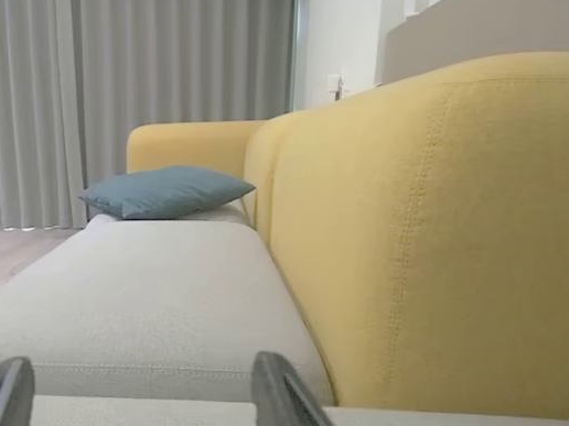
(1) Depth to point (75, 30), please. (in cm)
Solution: 363.6 centimeters
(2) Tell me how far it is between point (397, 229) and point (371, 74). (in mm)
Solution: 1441 millimeters
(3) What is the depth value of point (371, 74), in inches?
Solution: 77.6 inches
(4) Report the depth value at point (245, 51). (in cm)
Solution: 377.9 centimeters
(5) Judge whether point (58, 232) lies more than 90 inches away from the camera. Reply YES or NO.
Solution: YES
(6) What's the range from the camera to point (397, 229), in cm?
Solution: 60.6 centimeters
